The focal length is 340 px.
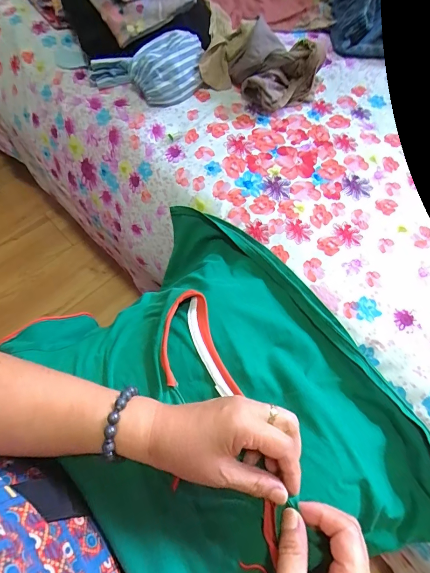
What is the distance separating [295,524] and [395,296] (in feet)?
0.905

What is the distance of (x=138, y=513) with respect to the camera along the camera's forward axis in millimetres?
304

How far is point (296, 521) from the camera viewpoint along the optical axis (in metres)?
0.265

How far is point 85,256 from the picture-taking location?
3.183 feet

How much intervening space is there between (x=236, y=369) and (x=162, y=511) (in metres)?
0.146

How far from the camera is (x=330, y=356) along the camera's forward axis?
0.396m

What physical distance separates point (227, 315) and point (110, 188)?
0.324 m

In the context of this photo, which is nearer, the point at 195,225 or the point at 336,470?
the point at 336,470

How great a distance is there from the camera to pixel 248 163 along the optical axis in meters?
0.495

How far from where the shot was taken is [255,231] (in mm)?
458

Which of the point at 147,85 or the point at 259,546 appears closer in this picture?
the point at 259,546

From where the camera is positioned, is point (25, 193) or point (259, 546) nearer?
point (259, 546)

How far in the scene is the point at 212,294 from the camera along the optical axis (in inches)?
15.90

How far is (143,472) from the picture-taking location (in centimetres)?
31.8

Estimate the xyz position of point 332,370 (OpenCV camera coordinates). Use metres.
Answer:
(0.135, 0.097, 0.394)

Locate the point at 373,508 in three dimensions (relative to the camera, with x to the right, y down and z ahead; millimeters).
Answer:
(154, 215, 331)

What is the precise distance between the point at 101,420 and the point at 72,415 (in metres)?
0.023

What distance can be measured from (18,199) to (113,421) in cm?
103.9

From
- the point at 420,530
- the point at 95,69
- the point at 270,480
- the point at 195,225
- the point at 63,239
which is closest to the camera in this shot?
the point at 270,480

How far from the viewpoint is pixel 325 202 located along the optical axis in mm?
464

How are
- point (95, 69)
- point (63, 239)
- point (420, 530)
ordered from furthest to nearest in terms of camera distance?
point (63, 239), point (95, 69), point (420, 530)

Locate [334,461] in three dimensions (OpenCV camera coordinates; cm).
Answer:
(11.4, 16.8, 32.8)

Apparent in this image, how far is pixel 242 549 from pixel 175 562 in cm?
5.7
